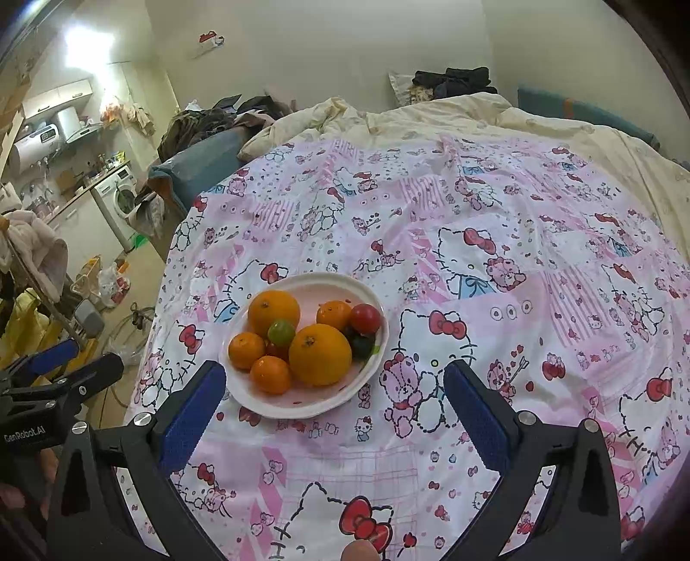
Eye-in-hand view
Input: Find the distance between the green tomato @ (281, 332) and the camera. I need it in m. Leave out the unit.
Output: 0.269
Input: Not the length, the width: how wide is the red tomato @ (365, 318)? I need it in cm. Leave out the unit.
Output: 3.5
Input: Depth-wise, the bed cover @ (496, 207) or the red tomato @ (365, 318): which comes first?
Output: red tomato
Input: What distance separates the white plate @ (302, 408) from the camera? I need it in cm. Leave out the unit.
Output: 23.1
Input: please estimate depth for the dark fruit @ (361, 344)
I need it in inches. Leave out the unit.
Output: 10.4
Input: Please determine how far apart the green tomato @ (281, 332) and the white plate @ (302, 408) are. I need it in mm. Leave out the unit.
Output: 80
